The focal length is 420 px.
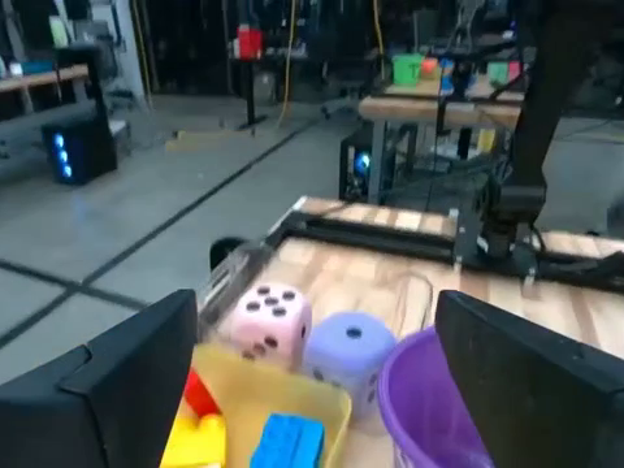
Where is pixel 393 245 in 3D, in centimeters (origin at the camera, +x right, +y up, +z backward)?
(14.3, -2.0, -76.4)

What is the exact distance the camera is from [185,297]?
0.098 meters

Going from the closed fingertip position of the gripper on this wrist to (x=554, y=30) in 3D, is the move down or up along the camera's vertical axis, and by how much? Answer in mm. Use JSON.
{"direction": "up", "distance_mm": 253}

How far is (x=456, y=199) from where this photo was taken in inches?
101.76

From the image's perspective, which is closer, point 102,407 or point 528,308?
point 102,407

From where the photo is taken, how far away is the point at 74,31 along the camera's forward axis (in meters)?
3.591

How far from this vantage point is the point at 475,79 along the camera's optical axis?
1.849 metres

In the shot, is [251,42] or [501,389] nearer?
[501,389]

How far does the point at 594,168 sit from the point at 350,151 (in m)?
2.153

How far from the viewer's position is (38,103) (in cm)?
324.4

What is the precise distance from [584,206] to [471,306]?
3231 millimetres

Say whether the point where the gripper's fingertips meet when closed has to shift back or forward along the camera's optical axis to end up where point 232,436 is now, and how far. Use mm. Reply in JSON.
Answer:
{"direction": "forward", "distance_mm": 318}

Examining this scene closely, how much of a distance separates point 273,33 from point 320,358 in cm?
447.5

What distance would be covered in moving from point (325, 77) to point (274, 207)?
236.2 cm

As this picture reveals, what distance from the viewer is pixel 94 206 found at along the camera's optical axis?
297.8 centimetres

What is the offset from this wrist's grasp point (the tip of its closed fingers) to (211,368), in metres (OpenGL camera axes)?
(-0.113, -0.127, -0.341)

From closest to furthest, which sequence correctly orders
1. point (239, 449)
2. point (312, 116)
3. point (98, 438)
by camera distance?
point (98, 438), point (239, 449), point (312, 116)

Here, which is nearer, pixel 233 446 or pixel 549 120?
pixel 233 446

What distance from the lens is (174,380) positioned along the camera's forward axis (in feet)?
0.287

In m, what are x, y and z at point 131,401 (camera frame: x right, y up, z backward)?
(-0.030, -0.028, -0.068)

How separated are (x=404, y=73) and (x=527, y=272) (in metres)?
1.728

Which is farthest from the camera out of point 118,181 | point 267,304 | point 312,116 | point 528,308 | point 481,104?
point 312,116

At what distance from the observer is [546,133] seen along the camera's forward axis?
22.78 inches

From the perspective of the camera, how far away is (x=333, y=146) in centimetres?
418.7

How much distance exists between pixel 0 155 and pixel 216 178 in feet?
5.846

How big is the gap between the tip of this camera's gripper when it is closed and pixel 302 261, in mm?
630

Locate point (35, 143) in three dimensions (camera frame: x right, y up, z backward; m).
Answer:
(-2.512, 0.822, -3.641)
